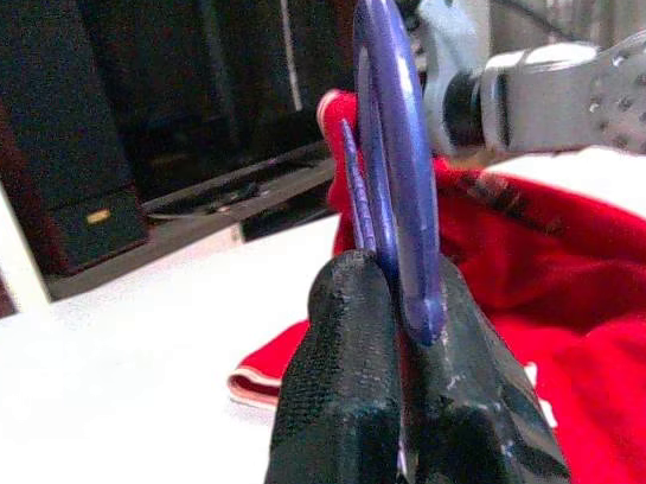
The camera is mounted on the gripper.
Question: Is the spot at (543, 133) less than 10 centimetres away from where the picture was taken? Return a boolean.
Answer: false

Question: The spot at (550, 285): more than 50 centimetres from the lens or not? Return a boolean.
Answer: false

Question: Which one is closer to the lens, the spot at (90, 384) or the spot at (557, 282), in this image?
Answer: the spot at (557, 282)

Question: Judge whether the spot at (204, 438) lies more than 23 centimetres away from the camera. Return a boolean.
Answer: true

